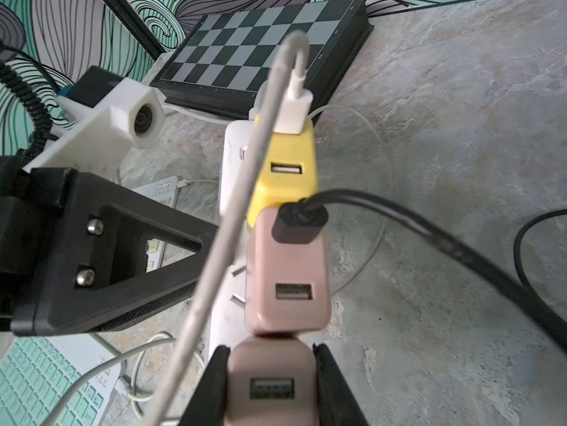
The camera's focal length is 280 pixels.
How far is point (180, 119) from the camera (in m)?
0.490
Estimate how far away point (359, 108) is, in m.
0.314
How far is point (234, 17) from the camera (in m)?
0.483
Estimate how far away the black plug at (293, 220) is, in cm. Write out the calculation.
Physical size ≈ 1.4 cm
Opposite edges: (276, 215), (320, 230)
Size in pixels = √((320 − 276)² + (230 − 215)²) = 46 px
Depth = focal length × physical size / size in pixels = 280 × 1.4 / 46 = 8.5 cm
